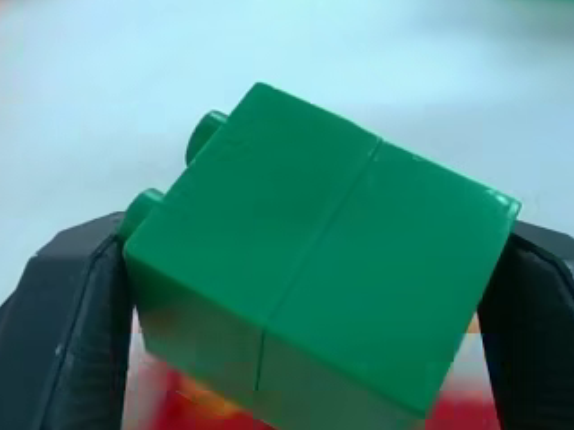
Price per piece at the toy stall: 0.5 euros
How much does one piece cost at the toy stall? One piece costs 0.5 euros.
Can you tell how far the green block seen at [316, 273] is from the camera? approx. 88mm
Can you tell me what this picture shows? A close-up of green toy bricks joined together between two dark gripper fingers, with a blurry pale surface and some red behind them.
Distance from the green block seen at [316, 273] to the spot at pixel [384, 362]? approx. 14mm
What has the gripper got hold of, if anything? Green toy bricks stuck together
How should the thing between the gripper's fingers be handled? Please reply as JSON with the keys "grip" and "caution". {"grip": "hold it firmly by its opposite sides", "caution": "avoid twisting or prying at the seam, as the pieces could come apart"}
